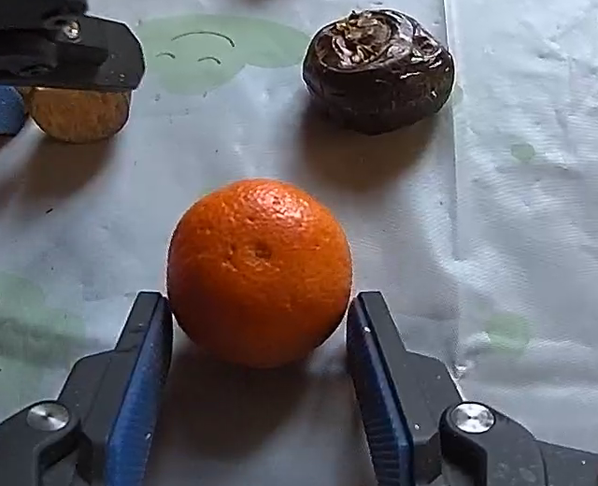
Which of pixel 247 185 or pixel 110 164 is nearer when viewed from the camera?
pixel 247 185

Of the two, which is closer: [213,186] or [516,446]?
[516,446]

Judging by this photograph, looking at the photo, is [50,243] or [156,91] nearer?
[50,243]

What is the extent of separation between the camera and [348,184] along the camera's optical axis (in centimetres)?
15.4

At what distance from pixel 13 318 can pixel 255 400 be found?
0.070 m

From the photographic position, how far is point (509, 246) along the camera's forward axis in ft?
0.455

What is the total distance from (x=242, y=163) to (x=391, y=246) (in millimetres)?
50

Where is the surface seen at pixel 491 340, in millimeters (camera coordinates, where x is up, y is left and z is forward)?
(-23, -44, 126)

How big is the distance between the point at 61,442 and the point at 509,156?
13.3 centimetres

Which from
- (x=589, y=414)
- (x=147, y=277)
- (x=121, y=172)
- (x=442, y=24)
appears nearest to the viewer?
(x=589, y=414)

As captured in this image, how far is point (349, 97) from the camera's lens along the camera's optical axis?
0.150 metres

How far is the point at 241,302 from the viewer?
10.4 centimetres

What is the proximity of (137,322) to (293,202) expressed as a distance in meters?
0.038

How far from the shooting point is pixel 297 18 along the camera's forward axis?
0.196m

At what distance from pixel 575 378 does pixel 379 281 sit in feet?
0.173

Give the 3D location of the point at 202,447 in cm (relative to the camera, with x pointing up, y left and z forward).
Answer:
(-4.5, 2.0, 11.9)

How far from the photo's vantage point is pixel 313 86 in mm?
158

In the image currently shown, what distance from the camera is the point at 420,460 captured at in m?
0.076

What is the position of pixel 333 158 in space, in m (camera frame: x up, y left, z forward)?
(0.024, -0.010, 0.160)

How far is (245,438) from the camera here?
119 mm

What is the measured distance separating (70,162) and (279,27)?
0.286 feet

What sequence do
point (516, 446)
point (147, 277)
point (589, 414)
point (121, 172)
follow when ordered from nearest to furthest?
point (516, 446) → point (589, 414) → point (147, 277) → point (121, 172)

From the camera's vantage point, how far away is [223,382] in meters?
0.127
